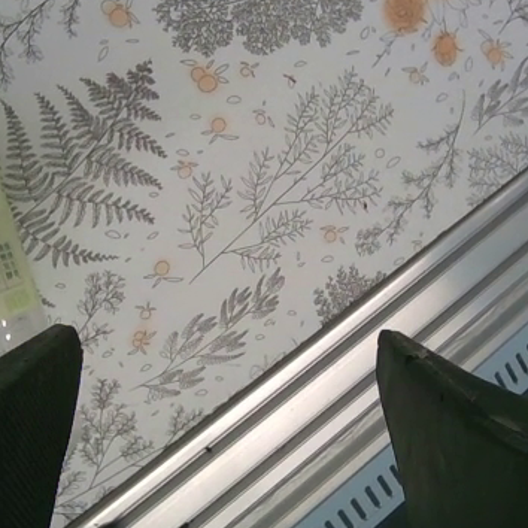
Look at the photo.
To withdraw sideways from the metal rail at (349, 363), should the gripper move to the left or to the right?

Left

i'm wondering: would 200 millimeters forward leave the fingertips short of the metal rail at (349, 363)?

No

